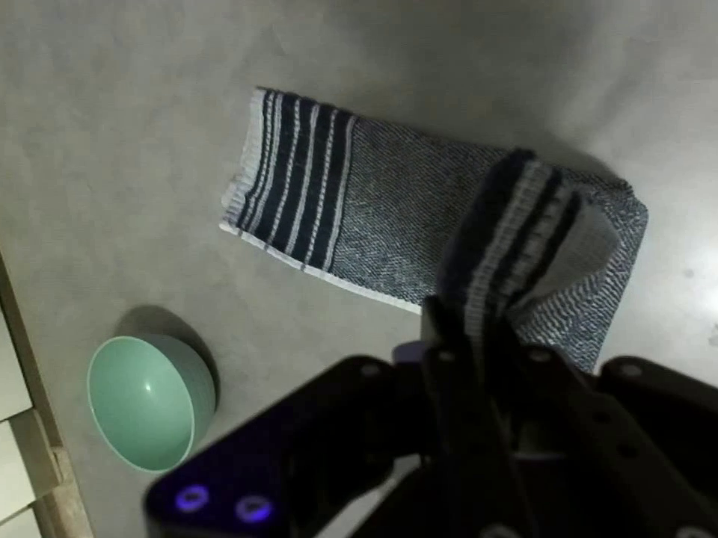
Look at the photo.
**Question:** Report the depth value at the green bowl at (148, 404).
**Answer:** 649 mm

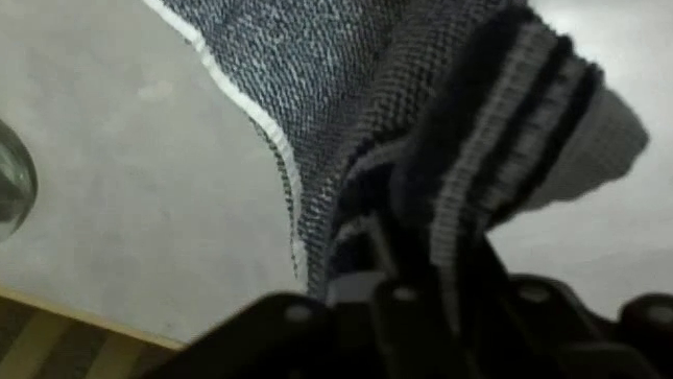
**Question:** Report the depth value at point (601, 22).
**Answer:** 353 mm

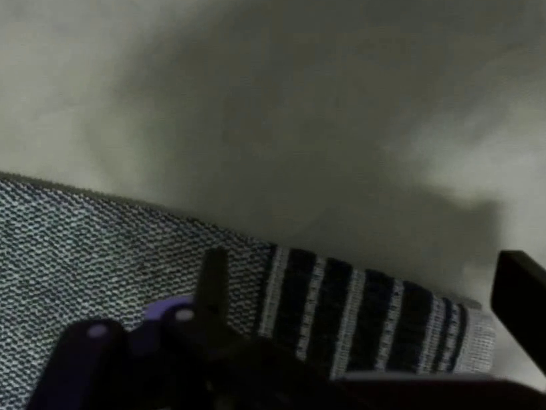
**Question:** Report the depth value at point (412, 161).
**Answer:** 260 mm

